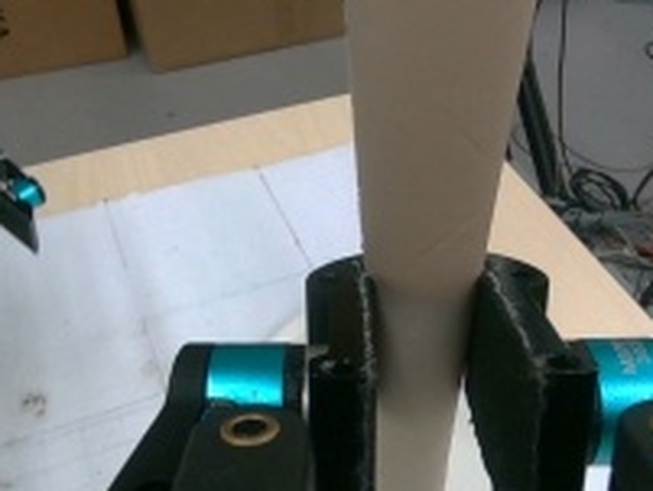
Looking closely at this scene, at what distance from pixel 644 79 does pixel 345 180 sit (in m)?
1.637

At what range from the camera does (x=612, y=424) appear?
7.4 cm

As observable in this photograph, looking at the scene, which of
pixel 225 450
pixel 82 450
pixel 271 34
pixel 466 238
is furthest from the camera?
pixel 271 34

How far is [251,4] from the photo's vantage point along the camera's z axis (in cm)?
194.1

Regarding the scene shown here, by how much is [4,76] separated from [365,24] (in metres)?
2.080

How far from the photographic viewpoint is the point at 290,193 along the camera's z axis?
23.20 inches

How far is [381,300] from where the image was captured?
0.096 metres

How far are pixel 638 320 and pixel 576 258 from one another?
7.1 centimetres

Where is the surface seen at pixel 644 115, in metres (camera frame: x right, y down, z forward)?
(0.824, -0.335, 1.820)

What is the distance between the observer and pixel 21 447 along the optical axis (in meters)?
0.420

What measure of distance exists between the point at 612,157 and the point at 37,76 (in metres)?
1.509

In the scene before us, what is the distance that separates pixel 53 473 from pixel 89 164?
12.50 inches

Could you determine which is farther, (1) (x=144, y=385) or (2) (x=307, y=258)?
(2) (x=307, y=258)

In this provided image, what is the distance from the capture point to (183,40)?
1930 mm

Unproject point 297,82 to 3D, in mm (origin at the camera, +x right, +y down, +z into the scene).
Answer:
(-76, -434, 1929)

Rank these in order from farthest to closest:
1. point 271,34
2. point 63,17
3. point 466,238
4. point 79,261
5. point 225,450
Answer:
point 271,34, point 63,17, point 79,261, point 466,238, point 225,450

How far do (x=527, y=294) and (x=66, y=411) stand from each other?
406mm

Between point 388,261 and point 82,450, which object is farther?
point 82,450

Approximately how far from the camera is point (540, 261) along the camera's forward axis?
0.543m

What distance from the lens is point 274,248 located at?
541 mm

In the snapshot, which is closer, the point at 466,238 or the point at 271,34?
the point at 466,238

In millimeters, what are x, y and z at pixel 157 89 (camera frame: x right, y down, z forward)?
(-444, -410, 1908)

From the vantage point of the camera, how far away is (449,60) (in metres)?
0.070
